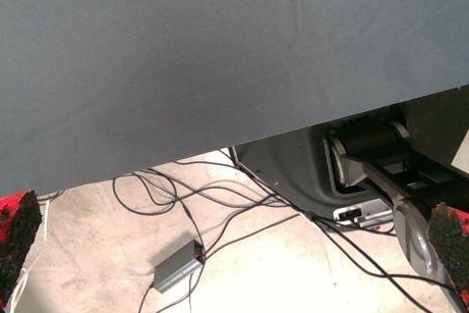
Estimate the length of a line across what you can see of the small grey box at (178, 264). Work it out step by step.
True size ≈ 26.5 cm
Edge pixels: (152, 285), (201, 248)
Size in pixels = sqrt((201 - 152)^2 + (285 - 248)^2) = 61 px
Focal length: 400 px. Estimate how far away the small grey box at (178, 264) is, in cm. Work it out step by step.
Distance from the camera = focal length * true size / size in pixels = 400 * 26.5 / 61 = 173.8 cm
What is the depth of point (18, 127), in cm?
30.6
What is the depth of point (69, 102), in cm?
29.9
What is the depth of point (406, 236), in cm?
62.5
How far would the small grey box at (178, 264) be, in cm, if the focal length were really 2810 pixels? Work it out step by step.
Distance from the camera = focal length * true size / size in pixels = 2810 * 26.5 / 61 = 1220.7 cm
